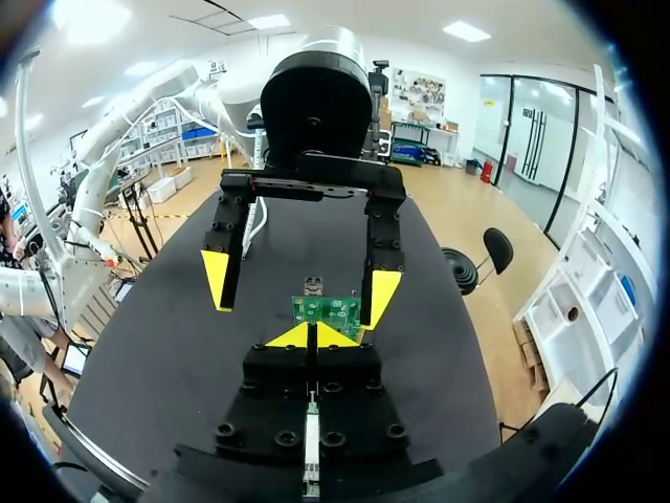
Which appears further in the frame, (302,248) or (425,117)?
(425,117)

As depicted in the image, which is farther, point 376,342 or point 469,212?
point 469,212

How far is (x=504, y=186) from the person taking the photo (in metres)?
2.907

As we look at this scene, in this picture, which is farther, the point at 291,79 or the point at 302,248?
the point at 302,248

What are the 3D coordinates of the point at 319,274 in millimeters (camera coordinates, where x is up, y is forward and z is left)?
(-55, 408, 2)

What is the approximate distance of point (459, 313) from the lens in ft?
1.056

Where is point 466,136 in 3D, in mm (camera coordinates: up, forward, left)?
(2144, 3317, -2900)

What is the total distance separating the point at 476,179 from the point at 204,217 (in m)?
4.249

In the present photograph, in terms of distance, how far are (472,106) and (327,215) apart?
4.556 m

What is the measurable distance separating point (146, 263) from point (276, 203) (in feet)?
5.392

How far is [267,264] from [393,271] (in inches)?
13.16

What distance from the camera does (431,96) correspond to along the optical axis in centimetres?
295.2

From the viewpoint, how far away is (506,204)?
2.439 m

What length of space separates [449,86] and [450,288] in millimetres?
4360

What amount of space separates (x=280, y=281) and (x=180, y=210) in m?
2.477

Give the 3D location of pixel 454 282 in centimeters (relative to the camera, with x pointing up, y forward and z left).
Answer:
(-7.7, 38.1, -26.9)

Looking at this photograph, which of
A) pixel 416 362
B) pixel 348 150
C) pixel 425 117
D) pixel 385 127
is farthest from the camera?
pixel 425 117

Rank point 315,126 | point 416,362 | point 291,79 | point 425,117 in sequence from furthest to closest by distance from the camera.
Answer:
point 425,117 > point 416,362 > point 315,126 > point 291,79

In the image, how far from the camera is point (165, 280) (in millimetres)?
374

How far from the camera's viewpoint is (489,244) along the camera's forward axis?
34.59 inches

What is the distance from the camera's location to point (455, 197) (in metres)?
2.457

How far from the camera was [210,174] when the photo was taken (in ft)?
10.219

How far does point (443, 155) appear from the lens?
3478 millimetres
